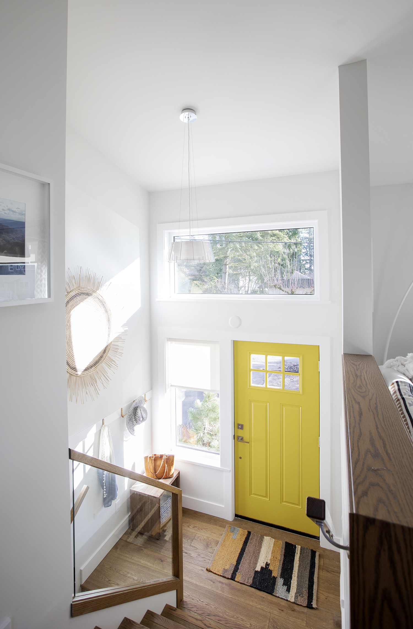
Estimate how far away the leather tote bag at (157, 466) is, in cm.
328.9
